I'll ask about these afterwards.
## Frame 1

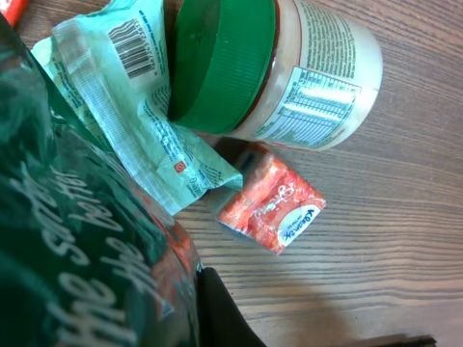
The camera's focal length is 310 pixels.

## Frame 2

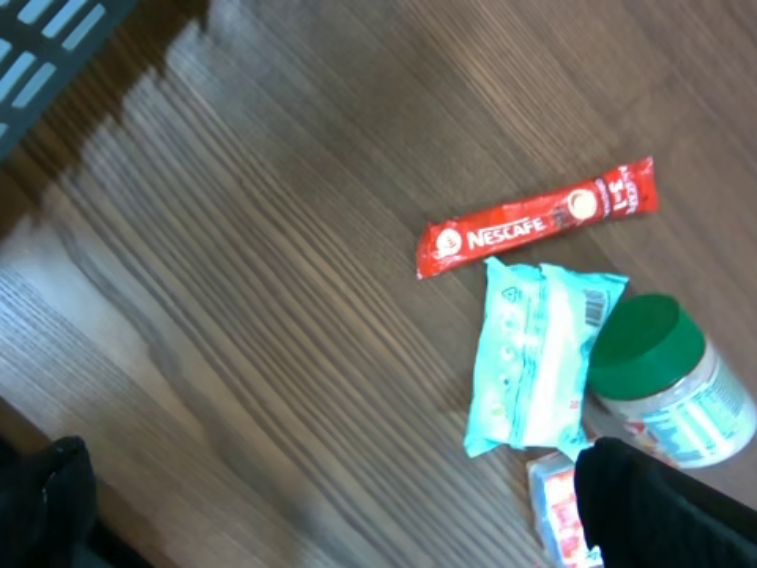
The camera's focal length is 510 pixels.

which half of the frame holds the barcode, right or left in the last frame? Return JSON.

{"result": "right"}

